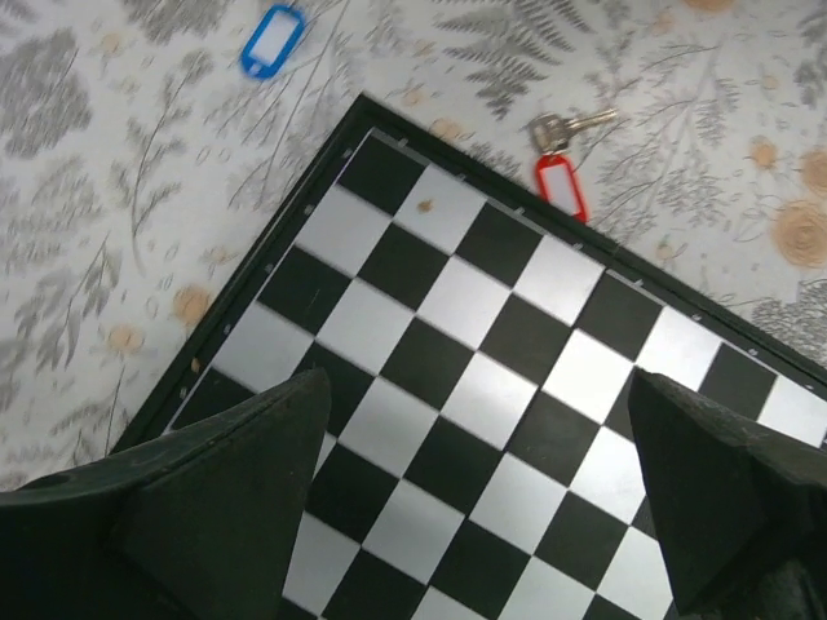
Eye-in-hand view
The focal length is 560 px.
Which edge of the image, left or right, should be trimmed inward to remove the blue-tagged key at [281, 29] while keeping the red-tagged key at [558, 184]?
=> Left
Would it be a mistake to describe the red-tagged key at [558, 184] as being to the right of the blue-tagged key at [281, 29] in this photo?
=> No
